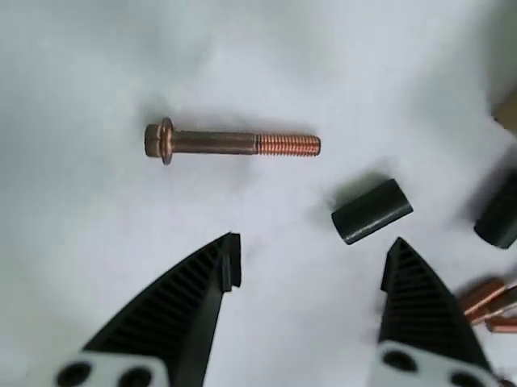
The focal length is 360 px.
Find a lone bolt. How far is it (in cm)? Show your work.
Pixel: (233, 144)
Edges: (144, 141), (320, 141)
Span in the image = 320 - 144 = 176 px
Actual span ≈ 7.5 cm
Distance = focal length * actual span / span in the image = 360 * 7.5 / 176 = 15.3 cm
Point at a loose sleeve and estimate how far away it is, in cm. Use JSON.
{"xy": [371, 211], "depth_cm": 16.5}
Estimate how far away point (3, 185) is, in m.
0.179
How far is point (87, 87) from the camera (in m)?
0.156
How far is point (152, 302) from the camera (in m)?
0.095
